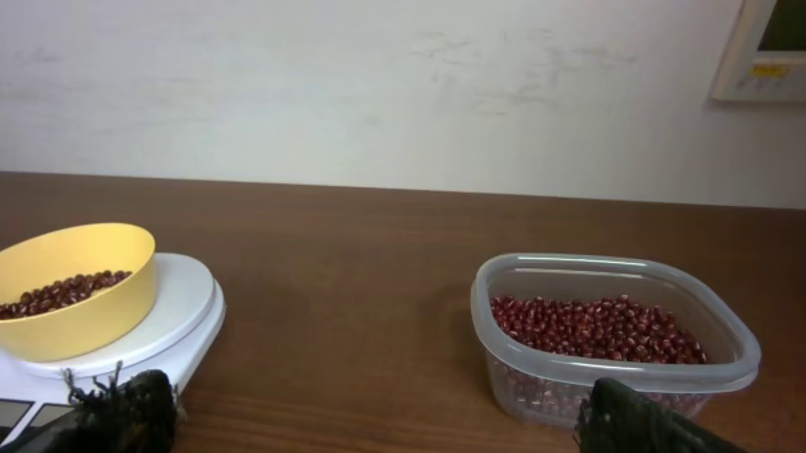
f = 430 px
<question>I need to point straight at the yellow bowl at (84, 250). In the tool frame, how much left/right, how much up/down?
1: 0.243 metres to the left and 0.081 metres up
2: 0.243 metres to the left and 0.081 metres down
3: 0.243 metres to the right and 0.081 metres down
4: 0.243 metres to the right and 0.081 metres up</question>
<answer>2</answer>
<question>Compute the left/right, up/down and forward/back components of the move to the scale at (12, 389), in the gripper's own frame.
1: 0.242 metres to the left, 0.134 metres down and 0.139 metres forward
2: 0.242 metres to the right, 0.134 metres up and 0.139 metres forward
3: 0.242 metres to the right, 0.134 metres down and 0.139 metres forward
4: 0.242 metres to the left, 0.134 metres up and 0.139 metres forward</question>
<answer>1</answer>
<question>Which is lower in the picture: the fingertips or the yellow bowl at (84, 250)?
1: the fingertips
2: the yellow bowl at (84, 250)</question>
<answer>1</answer>
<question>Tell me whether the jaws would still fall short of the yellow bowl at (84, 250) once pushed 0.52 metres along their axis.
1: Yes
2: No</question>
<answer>2</answer>
